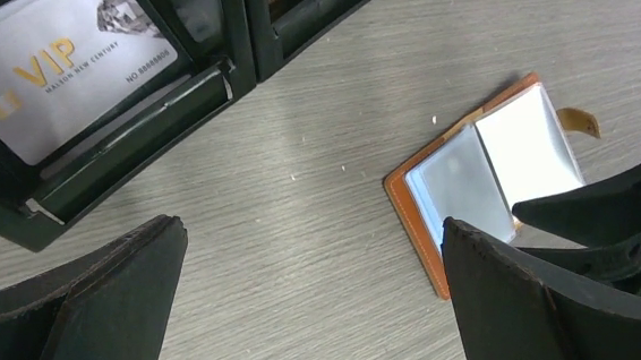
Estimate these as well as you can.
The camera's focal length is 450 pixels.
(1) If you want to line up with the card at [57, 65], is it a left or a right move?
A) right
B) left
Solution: B) left
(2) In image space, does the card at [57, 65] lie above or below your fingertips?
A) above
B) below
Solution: A) above
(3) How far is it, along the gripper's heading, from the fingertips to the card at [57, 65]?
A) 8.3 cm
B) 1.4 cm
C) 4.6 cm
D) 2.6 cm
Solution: A) 8.3 cm
